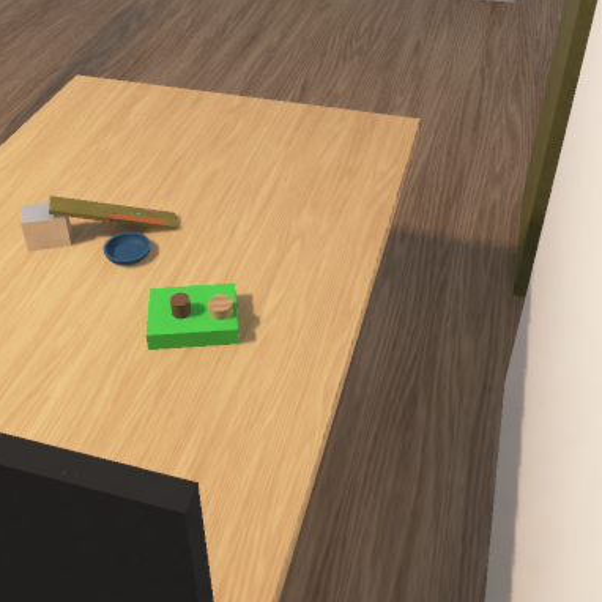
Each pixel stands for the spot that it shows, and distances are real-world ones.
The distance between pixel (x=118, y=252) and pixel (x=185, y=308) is 9 inches.
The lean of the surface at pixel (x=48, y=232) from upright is 0°.
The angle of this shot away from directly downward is 47°.
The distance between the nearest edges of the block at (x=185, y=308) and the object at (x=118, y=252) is 3 inches.
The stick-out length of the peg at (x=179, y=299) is 1 inch.
